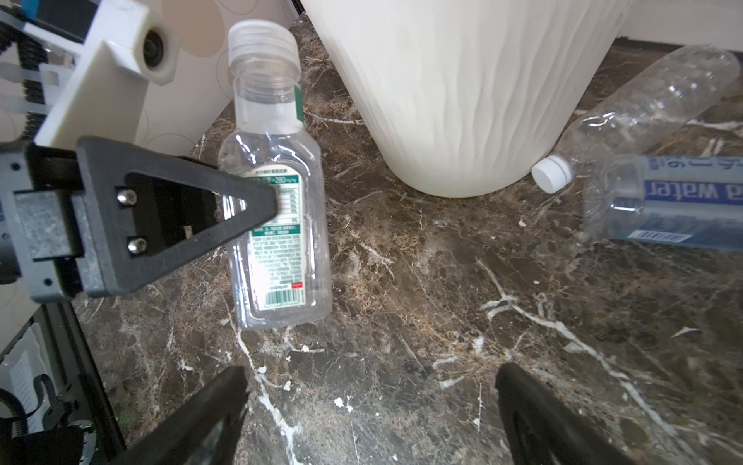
1. The white-capped bottle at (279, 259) won't move. To reach it, does the white cap at (550, 171) go up or down in the image?
Down
2. In the frame, is the white cap at (550, 171) right or left of the jaws?
Right
3. Which way does the white-capped bottle need to move relative to the camera to reach the white cap at (550, 171), farther or closer?
Farther
4. With the white-capped bottle as the goal, is the required motion of the white cap at (550, 171) to the left or to the right in the image?
Left
5. quick one: does the blue label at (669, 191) move right or left to get to the white cap at (550, 171)?
Left
